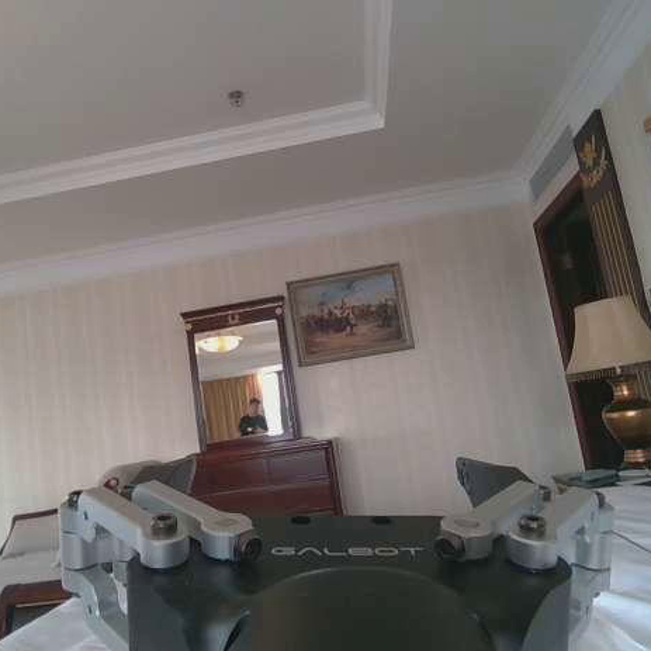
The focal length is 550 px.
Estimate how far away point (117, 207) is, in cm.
339.0
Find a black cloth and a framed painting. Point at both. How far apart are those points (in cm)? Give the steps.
Black cloth: at (249, 425), depth ≈ 370.2 cm
Framed painting: at (350, 315), depth ≈ 373.6 cm
Difference in the image plane ≈ 100.3 cm
Depth difference = 373.6 - 370.2 = 3.4 cm
Straight-line distance = √(difference in the image plane² + depth difference²) = √(100.3² + 3.4²) = 100.4 cm
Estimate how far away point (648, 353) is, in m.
2.19
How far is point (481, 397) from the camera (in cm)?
356.8
